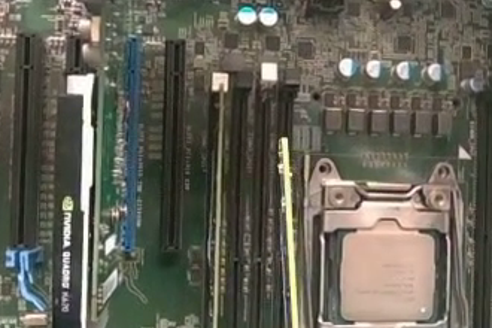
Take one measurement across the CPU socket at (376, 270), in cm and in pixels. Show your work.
Actual size ≈ 6.9 cm
Edges: (311, 274), (460, 267)
Size in the image = √((460 − 311)² + (274 − 267)²) = 149 px
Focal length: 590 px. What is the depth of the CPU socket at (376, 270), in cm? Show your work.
Distance = focal length × actual size / size in the image = 590 × 6.9 / 149 = 27.3 cm
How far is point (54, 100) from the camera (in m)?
0.253
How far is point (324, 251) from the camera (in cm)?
26.5
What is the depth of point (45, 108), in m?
0.252
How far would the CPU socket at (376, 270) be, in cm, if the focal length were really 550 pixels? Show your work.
Distance = focal length × actual size / size in the image = 550 × 6.9 / 149 = 25.5 cm
